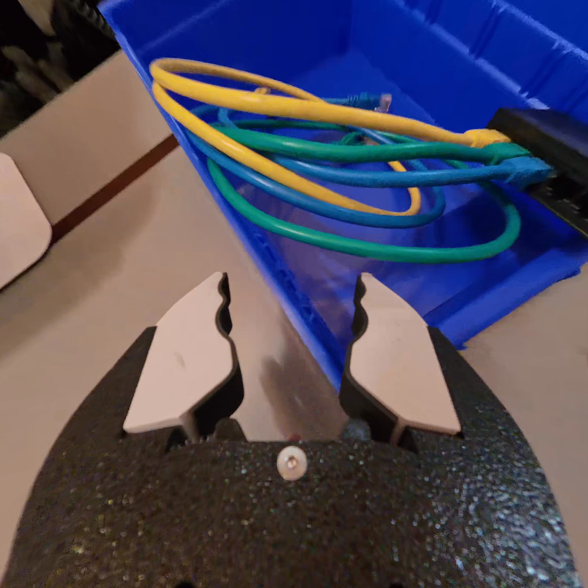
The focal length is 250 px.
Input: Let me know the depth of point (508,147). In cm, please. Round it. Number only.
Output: 12
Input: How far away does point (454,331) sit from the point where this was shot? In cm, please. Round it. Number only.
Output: 14
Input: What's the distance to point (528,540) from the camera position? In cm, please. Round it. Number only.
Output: 4
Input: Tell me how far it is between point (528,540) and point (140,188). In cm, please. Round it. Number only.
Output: 32
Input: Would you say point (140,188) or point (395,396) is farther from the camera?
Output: point (140,188)
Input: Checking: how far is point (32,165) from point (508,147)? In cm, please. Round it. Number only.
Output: 43
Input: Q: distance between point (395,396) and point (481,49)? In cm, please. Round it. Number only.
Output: 24
